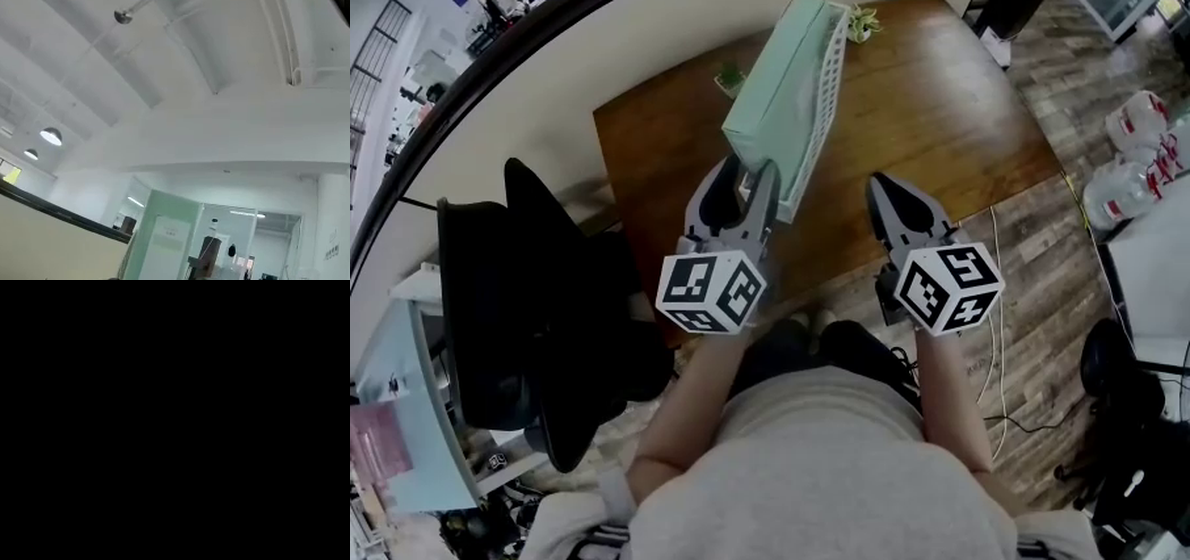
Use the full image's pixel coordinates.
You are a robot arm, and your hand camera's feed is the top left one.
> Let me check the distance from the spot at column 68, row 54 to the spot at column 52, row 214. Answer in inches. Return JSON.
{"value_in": 145.3}
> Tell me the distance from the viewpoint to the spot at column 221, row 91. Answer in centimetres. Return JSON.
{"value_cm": 286.9}
